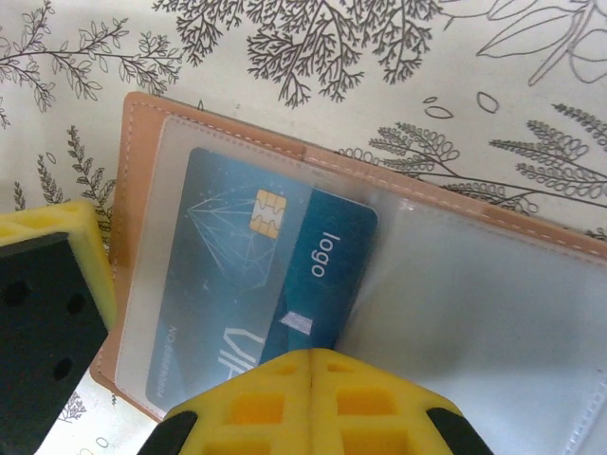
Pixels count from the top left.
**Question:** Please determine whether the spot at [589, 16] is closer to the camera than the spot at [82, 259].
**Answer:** yes

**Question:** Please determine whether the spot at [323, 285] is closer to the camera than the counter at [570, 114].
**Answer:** no

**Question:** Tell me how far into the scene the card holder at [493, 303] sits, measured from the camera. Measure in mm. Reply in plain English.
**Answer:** 87 millimeters or so.

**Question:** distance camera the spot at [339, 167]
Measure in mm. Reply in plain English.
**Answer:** 95 millimeters, roughly.

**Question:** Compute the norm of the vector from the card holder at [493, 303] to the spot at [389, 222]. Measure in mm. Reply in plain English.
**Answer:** Close to 31 millimeters.

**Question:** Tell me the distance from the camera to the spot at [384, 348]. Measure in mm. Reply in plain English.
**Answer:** The camera is 99 millimeters from the spot at [384, 348].

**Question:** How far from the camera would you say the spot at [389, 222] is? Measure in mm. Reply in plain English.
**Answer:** Depth: 93 millimeters.

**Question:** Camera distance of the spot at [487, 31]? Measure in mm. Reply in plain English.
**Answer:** The camera is 79 millimeters from the spot at [487, 31].

